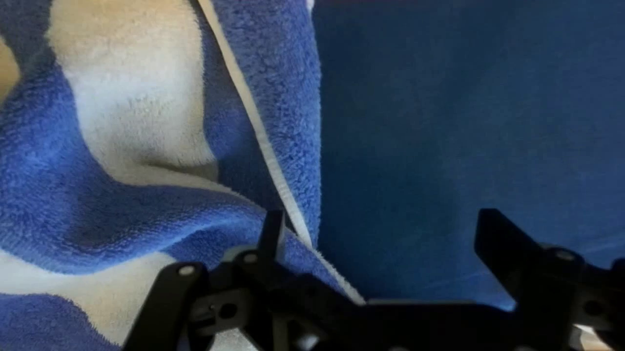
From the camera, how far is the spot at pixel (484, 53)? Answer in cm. Roughly 20.2 centimeters.
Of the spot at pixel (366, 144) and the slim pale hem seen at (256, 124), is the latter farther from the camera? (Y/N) N
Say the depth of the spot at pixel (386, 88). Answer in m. Maybe 0.213 meters.
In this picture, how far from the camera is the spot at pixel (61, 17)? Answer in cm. Close to 15.4 centimeters.
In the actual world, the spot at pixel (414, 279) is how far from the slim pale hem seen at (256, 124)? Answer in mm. roughly 153 millimeters
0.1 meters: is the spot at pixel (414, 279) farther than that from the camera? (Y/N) Y
